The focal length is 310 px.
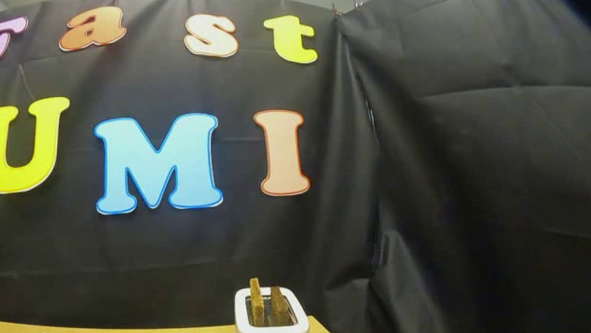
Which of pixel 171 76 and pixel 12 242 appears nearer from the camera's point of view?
pixel 12 242

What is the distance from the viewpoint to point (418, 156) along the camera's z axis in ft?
2.848

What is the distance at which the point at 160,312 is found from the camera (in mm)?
696

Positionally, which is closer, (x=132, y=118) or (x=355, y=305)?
(x=132, y=118)

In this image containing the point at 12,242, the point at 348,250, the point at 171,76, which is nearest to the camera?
the point at 12,242

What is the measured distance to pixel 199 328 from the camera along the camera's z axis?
0.613m

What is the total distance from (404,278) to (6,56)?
5.137ft

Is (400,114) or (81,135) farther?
(400,114)

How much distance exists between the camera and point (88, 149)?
698 mm

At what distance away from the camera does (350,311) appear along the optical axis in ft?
2.908

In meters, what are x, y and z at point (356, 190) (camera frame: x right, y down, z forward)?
(0.205, 0.083, 0.989)

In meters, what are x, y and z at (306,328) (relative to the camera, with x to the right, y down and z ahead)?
(0.028, 0.271, 0.392)

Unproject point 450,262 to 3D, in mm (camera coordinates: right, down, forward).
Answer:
(439, 255, 700)

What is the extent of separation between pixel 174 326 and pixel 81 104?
2.689 feet

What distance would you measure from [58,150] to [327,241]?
0.899 meters

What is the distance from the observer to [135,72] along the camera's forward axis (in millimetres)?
806

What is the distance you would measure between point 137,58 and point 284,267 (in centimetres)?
89.9

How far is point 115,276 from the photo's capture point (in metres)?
0.661

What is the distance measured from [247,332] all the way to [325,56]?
1.119 m

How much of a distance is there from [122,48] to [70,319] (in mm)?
987

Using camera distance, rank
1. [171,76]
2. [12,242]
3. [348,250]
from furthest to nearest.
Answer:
[348,250] → [171,76] → [12,242]

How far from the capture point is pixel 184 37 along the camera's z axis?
90.2 centimetres

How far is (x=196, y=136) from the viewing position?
0.837m
